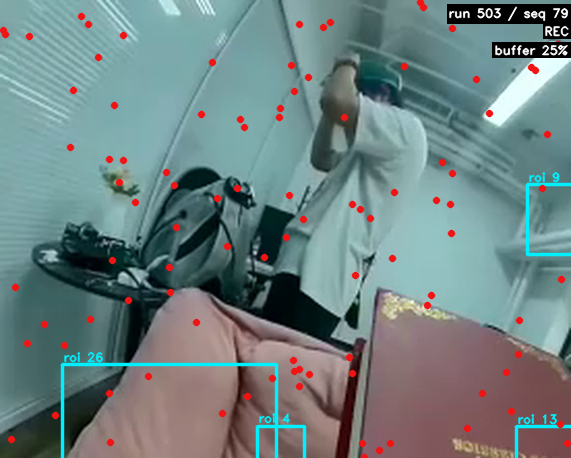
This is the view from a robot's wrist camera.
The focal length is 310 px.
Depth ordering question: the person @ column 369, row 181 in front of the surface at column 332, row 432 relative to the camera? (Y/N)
N
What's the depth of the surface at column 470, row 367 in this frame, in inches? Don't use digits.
five inches
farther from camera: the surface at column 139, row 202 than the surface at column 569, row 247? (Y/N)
N
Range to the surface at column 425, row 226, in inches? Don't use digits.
one hundred thirty-seven inches
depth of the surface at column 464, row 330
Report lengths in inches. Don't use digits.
six inches
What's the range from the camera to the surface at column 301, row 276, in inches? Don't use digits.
thirty-six inches
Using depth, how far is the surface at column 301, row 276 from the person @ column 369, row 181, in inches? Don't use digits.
fourteen inches
